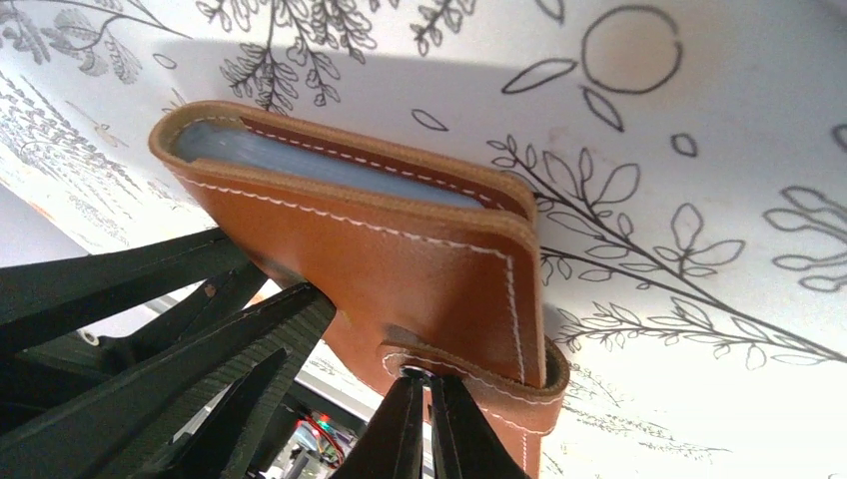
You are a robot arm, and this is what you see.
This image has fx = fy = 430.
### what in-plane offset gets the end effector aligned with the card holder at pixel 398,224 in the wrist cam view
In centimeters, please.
Left 0.5 centimeters and up 5.0 centimeters.

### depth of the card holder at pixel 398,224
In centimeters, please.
5.6 centimeters.

